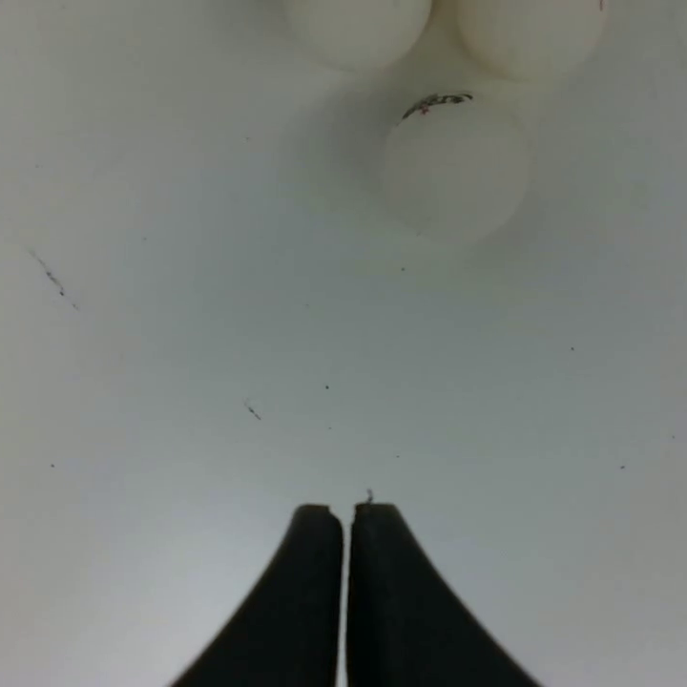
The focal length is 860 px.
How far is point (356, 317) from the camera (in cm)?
25.4
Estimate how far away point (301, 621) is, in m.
0.084
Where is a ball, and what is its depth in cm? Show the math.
Position in the image: (360, 34)
Opposite edges: (295, 35), (420, 35)
Span in the image = 420 − 295 = 125 px
Real span ≈ 3.3 cm
Distance from the camera = focal length × real span ÷ span in the image = 860 × 3.3 ÷ 125 = 22.7 cm
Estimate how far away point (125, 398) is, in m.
0.253
